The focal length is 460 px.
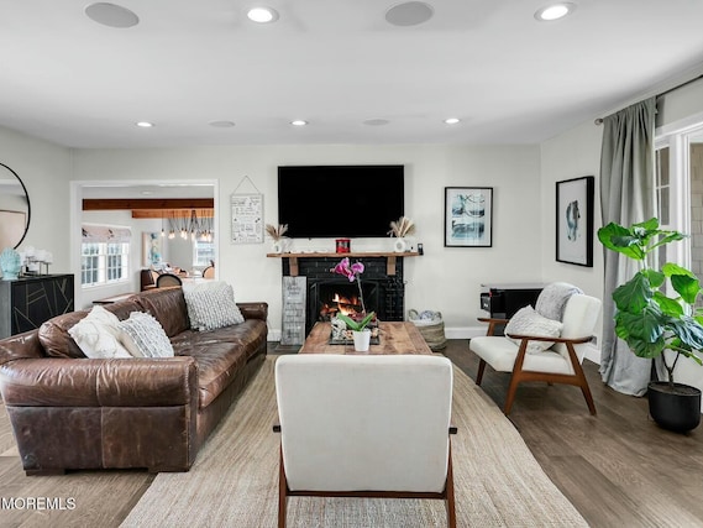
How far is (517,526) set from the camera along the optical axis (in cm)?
202

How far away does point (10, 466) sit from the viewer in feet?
8.48

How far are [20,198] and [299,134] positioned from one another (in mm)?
3057

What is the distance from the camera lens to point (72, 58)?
296 cm

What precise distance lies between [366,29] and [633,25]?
1495 mm

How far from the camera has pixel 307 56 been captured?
9.77 feet

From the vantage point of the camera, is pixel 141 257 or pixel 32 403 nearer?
pixel 32 403

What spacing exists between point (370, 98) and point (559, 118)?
204cm

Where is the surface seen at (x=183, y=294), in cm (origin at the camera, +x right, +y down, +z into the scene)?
(-162, 30, 443)

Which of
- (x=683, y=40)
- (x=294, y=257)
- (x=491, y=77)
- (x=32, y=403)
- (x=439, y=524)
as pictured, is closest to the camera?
(x=439, y=524)

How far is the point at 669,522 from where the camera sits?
6.76 feet

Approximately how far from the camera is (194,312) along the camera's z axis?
4.29m

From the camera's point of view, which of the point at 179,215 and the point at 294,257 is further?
the point at 179,215

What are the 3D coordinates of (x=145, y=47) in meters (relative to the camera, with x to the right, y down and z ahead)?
(-1.26, -1.32, 2.81)

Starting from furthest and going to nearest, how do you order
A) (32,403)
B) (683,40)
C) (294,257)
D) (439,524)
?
(294,257) > (683,40) > (32,403) > (439,524)

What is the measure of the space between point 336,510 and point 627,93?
386 cm

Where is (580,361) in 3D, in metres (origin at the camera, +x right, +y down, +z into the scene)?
(1.68, 0.72, 3.42)

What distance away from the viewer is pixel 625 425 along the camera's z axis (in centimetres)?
316

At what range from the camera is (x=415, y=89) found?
3667mm

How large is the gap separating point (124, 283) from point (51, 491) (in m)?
9.32

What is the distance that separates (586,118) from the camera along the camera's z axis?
4.66 meters

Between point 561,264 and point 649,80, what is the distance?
235 centimetres

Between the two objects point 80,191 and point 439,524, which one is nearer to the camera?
point 439,524
